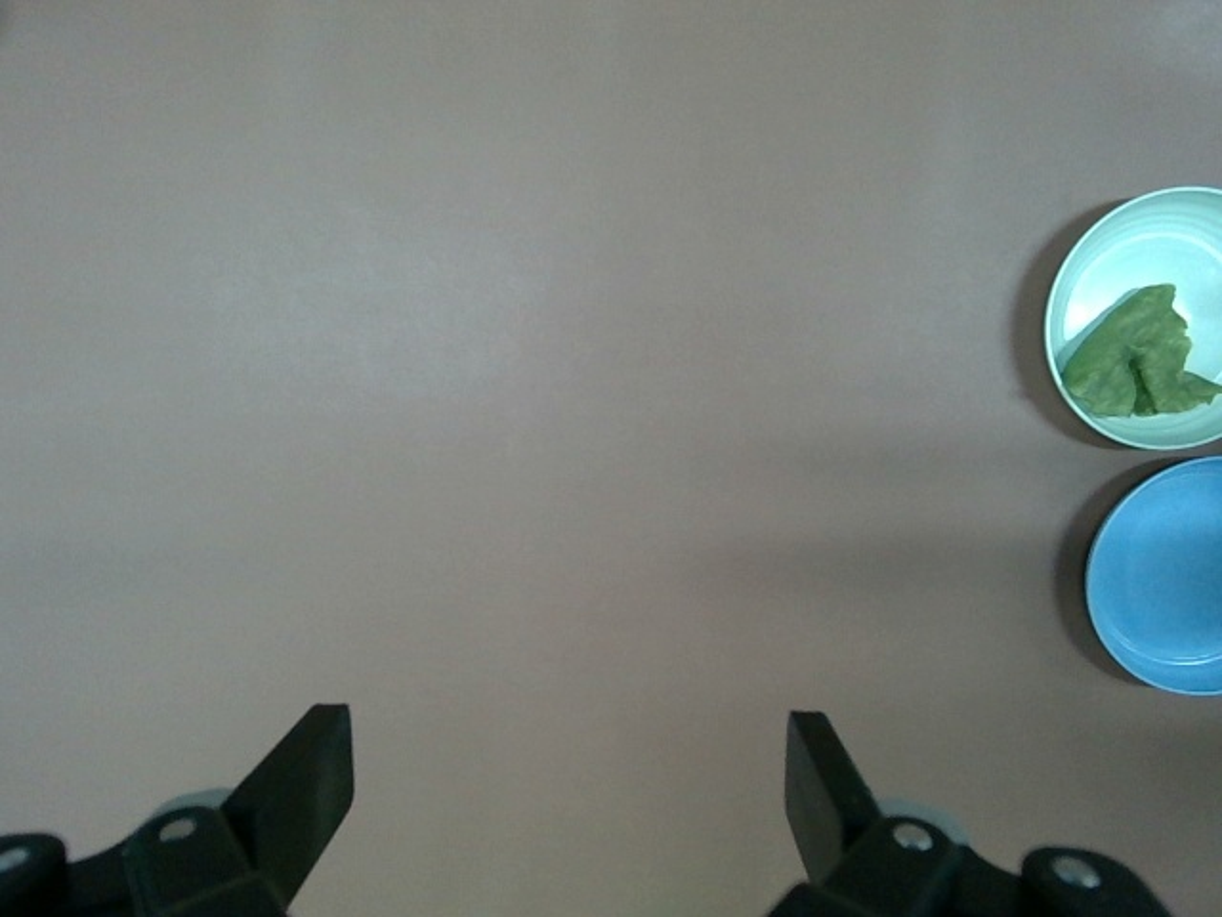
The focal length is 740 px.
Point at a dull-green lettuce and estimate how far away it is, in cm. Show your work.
Pixel: (1127, 371)
Opposite edges: (1108, 314), (1156, 414)
Span in the image = √((1156 - 1108)² + (414 - 314)²) = 111 px
True span ≈ 8.9 cm
Distance = focal length × true span / span in the image = 740 × 8.9 / 111 = 59.3 cm
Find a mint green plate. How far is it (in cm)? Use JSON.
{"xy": [1159, 237], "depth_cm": 57.3}
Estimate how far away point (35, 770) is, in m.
0.648
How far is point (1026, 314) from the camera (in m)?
0.590
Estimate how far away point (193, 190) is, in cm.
58.5
